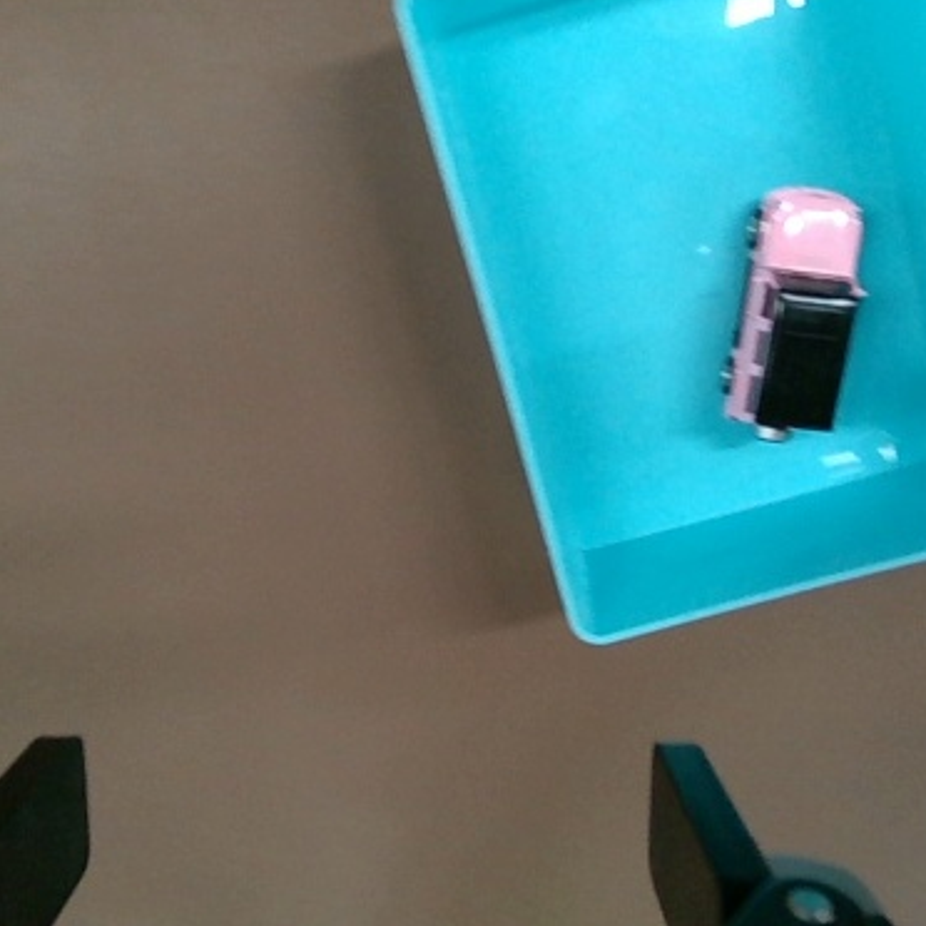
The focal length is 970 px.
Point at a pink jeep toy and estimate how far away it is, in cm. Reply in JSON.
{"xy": [802, 292], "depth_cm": 48.5}
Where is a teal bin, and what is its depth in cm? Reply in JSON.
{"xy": [660, 60], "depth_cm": 50.8}
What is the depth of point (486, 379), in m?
0.546
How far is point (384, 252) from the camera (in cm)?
53.3
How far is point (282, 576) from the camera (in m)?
0.573
